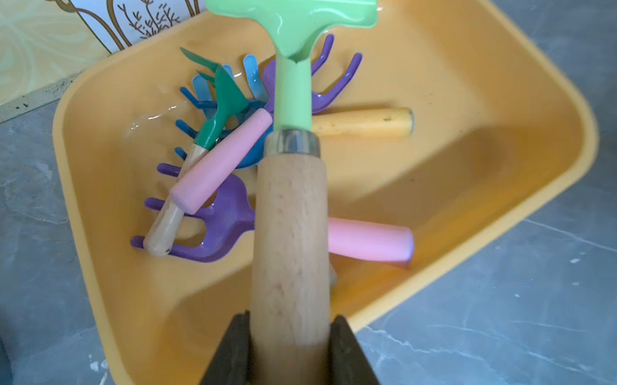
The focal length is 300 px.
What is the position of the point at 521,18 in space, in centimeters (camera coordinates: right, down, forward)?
(23.2, -18.0, 33.7)

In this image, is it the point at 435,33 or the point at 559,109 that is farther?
the point at 435,33

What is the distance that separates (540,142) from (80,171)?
1.172 feet

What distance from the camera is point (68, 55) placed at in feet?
0.964

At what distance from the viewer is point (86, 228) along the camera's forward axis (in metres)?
0.191

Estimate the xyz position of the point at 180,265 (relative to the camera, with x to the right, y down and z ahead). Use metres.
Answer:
(-0.107, 0.055, 0.251)

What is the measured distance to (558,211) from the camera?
0.932 feet

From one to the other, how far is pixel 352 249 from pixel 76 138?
8.68 inches

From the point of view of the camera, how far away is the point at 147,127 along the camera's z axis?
276 millimetres

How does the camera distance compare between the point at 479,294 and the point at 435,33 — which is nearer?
the point at 479,294

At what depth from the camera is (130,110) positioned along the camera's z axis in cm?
26.1

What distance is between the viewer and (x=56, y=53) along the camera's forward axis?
28.6 cm

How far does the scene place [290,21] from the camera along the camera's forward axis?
0.112 m

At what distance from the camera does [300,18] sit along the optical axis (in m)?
0.112

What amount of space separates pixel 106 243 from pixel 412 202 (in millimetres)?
243

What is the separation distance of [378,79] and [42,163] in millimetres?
342

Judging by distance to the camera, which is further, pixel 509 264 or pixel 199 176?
pixel 509 264

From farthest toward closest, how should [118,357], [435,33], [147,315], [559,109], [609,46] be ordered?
1. [609,46]
2. [435,33]
3. [559,109]
4. [147,315]
5. [118,357]

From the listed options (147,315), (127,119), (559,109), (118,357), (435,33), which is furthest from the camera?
(435,33)

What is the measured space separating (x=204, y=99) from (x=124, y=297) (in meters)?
0.164

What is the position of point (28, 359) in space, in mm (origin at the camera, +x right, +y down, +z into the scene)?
(-220, 123, 234)

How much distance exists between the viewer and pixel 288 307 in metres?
0.077

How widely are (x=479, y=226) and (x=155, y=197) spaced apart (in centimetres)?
25.3
